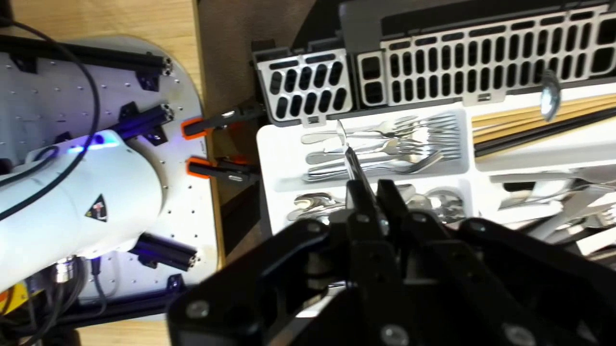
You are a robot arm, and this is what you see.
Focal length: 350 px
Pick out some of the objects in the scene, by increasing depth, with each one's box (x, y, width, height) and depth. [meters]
- wooden chopstick: [475, 108, 141, 42]; 0.460 m
- wooden chopstick: [474, 100, 142, 44]; 0.469 m
- wooden chopstick: [472, 94, 144, 34]; 0.475 m
- wooden chopstick: [474, 96, 142, 40]; 0.475 m
- silver fork: [396, 121, 64, 17]; 0.480 m
- black chopstick: [475, 108, 141, 49]; 0.483 m
- silver fork: [301, 114, 154, 30]; 0.493 m
- silver spoon: [426, 189, 40, 34]; 0.495 m
- silver fork: [302, 151, 141, 31]; 0.497 m
- silver fork: [306, 138, 155, 27]; 0.498 m
- silver spoon: [406, 194, 26, 16]; 0.511 m
- black orange clamp: [186, 157, 75, 28]; 0.518 m
- black orange clamp: [181, 99, 86, 41]; 0.523 m
- white cutlery tray: [257, 83, 359, 151]; 0.525 m

